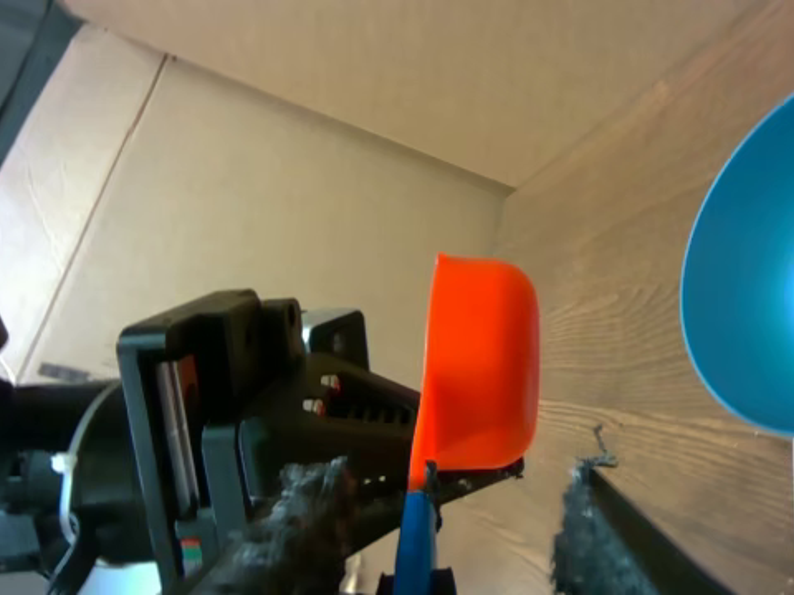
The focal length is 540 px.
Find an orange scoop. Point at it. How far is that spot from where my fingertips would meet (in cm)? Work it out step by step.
Where the fingertips would meet: at (460, 492), depth ≈ 9.5 cm
Orange scoop: at (475, 427), depth ≈ 13.0 cm
Forward = object depth - fingertip depth = 13.0 - 9.5 = 3.5 cm
Right of the fingertips ≈ 0.3 cm
Down from the fingertips ≈ -0.3 cm
Total distance = sqrt(forward^2 + right^2 + down^2) = sqrt(3.5^2 + 0.3^2 + (-0.3)^2) = 3.5 cm
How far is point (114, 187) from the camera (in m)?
0.870
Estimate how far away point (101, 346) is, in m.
0.861
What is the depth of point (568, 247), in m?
0.708
